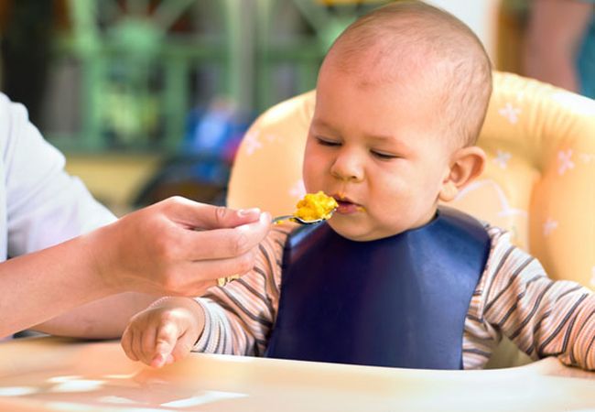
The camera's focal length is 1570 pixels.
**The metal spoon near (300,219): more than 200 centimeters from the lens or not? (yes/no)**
no

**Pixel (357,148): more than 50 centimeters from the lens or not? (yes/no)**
yes

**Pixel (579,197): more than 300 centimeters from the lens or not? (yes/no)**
no

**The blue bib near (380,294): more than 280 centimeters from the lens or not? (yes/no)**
no

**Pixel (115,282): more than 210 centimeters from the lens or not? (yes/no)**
no

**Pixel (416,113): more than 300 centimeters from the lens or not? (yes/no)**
no

